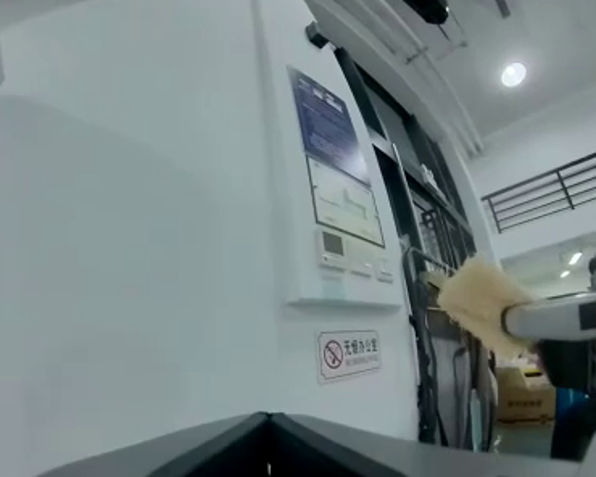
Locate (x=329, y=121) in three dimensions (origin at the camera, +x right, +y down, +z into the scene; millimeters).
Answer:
(112, -403, 841)

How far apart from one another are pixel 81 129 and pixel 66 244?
0.221 metres

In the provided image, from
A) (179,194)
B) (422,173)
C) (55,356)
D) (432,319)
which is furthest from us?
(422,173)

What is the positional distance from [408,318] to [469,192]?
4583 millimetres

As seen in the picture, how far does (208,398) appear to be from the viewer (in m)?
0.301

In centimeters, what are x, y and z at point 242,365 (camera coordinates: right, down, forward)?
(-9.1, 21.2, 36.4)

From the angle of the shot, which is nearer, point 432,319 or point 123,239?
point 123,239

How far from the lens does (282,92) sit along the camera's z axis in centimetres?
73.1

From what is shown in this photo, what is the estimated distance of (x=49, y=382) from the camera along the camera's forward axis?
0.550 ft

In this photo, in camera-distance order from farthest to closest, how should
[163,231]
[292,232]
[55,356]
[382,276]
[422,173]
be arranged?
1. [422,173]
2. [382,276]
3. [292,232]
4. [163,231]
5. [55,356]

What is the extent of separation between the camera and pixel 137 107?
1.374ft

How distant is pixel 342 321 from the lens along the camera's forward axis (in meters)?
0.575

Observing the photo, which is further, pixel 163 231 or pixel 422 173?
pixel 422 173

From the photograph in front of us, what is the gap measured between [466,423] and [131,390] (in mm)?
1076

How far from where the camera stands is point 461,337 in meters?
0.831

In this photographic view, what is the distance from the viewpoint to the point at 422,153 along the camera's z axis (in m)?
3.831

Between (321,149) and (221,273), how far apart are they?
0.492 metres

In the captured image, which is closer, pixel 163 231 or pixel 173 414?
pixel 173 414

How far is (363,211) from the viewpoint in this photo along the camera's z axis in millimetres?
735

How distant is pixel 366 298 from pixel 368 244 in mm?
166

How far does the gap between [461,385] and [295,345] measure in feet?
2.575

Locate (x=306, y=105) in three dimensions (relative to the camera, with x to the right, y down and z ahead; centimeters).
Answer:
(3.7, -43.6, 78.7)

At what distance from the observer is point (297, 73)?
0.866 metres
